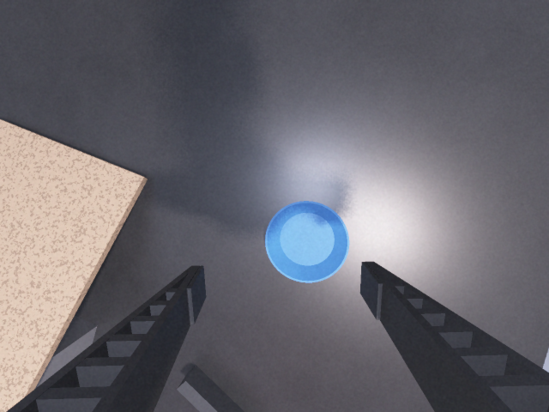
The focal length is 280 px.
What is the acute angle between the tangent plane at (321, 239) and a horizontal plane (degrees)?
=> 0
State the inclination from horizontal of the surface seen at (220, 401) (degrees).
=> 90
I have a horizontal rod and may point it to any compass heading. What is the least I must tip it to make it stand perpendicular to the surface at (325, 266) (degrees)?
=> 44
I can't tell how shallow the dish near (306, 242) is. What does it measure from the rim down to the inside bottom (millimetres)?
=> 10
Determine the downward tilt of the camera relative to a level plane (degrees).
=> 79
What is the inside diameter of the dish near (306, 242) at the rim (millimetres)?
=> 63
